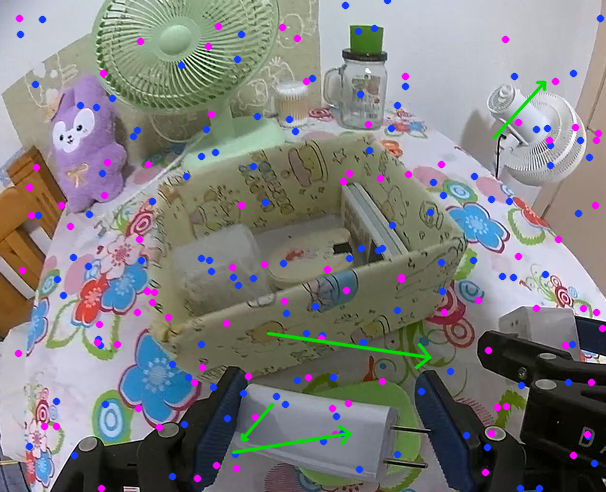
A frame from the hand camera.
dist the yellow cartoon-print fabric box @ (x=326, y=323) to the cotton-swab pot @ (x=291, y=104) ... 42.0cm.
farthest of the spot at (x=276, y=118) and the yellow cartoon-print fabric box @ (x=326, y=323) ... The spot at (x=276, y=118).
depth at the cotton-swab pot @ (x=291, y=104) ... 47.1cm.
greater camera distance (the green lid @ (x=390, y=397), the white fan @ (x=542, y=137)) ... The white fan.
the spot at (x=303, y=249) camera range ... 26.3cm.
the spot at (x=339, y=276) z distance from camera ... 15.0cm.
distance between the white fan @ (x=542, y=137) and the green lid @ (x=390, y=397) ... 74.5cm.
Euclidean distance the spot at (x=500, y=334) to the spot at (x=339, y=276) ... 8.5cm.
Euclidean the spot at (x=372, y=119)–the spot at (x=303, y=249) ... 31.7cm.
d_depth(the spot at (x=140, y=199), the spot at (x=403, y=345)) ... 18.2cm.
